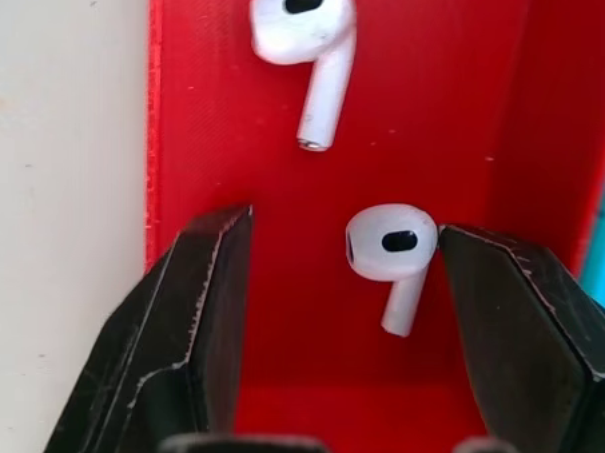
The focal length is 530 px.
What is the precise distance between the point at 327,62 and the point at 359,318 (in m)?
0.053

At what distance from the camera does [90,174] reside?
10.0cm

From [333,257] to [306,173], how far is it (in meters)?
0.018

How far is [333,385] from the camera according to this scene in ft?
0.370

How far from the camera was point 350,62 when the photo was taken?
0.302ft

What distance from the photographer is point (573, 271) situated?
8.0cm

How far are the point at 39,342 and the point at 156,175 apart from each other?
0.046 meters

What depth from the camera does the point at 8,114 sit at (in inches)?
3.76

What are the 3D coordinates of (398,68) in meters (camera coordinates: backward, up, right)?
(-0.098, 0.030, 0.018)

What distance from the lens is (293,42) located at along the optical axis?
0.085 m

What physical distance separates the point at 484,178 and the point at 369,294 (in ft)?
0.110

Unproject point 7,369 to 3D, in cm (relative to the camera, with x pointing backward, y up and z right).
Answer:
(-11.3, -3.0, -6.3)

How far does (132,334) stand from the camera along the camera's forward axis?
0.212 ft

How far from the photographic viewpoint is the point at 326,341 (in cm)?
11.1

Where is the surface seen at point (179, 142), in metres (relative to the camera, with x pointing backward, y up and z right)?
(-0.097, 0.016, -0.023)

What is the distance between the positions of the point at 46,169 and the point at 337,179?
55 mm

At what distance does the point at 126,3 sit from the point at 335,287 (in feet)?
0.219

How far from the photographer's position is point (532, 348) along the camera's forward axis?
7.3 centimetres
